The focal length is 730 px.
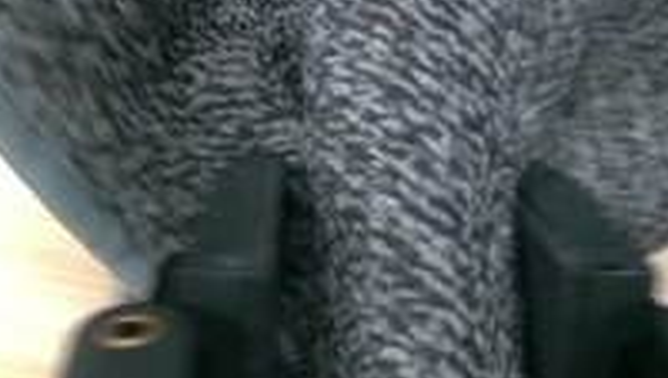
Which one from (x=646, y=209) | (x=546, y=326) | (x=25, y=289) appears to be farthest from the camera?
(x=25, y=289)

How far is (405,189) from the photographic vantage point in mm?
83

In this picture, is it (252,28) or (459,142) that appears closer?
(459,142)

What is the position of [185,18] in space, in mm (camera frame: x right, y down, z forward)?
(-22, -25, 106)

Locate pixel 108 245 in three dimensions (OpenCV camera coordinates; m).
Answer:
(-0.034, 0.009, 0.110)

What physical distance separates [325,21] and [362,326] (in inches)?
1.45

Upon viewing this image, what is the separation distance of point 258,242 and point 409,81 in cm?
2.6

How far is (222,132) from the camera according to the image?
11.3cm

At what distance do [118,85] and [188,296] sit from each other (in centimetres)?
4.1

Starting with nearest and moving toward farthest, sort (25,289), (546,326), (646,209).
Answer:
(546,326), (646,209), (25,289)

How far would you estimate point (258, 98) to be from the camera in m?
0.112

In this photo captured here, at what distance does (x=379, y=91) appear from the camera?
8.6cm

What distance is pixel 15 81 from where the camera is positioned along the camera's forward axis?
0.094 meters

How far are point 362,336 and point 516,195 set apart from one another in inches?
1.03

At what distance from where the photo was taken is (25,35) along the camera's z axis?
9.3cm

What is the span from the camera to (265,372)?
2.95 inches

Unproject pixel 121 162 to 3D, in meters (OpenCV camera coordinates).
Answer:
(-0.032, -0.004, 0.108)

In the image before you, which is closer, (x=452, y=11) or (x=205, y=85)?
(x=452, y=11)

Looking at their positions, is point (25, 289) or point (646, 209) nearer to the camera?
point (646, 209)

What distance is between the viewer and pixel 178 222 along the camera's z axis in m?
0.113

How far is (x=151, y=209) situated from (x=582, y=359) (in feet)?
0.217

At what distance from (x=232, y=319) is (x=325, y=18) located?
3.9cm

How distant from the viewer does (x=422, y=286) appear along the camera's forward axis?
81 millimetres
